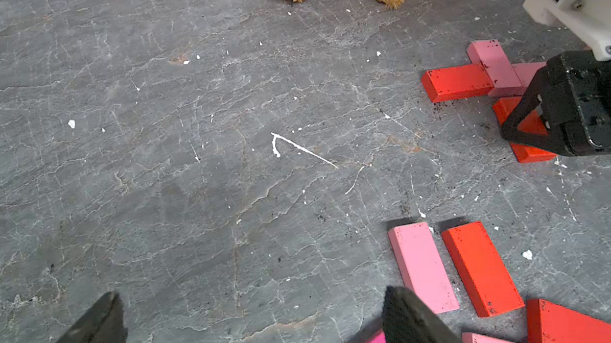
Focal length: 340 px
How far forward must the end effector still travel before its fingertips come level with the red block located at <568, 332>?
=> 3.5 in
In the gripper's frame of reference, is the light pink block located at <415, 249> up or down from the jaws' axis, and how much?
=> down: 4.5 in
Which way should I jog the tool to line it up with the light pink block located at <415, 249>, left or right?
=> right
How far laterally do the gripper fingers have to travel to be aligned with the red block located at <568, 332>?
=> right: 8.7 in
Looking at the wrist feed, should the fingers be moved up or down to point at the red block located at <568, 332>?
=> down
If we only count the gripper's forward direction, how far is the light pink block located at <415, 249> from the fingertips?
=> 5.2 in
